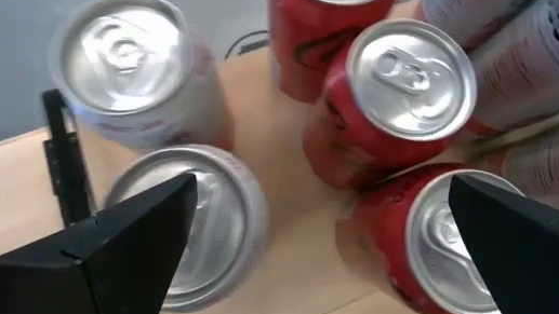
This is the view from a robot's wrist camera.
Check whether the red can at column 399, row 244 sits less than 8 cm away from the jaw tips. Yes.
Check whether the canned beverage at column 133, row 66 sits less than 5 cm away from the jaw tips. No.
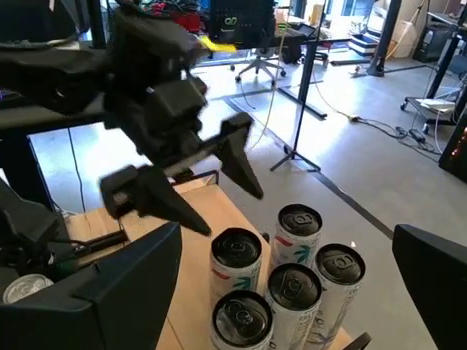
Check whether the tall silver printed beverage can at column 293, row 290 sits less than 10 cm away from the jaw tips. No.
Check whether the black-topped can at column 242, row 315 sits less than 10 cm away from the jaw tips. No.
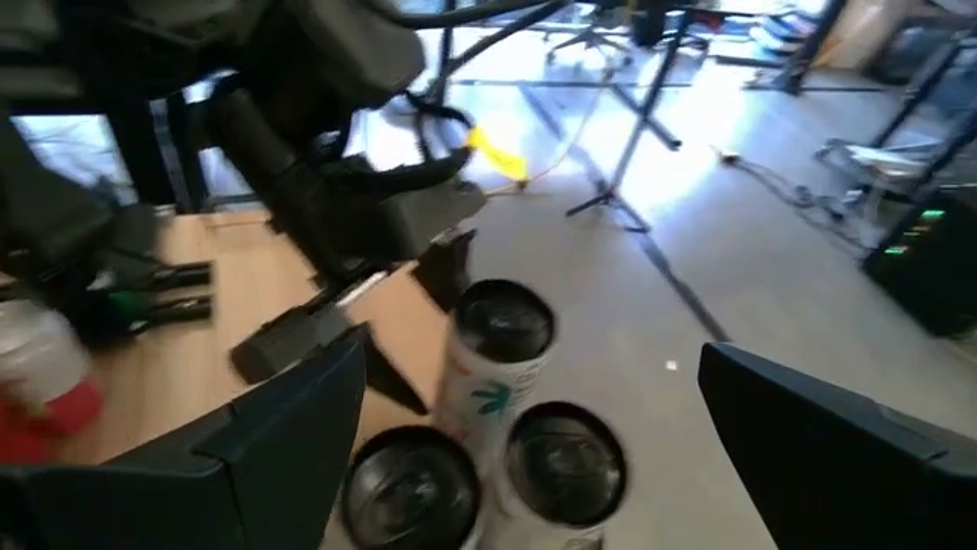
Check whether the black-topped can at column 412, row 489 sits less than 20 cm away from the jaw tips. Yes.
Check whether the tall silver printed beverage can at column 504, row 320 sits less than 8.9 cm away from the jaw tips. No.
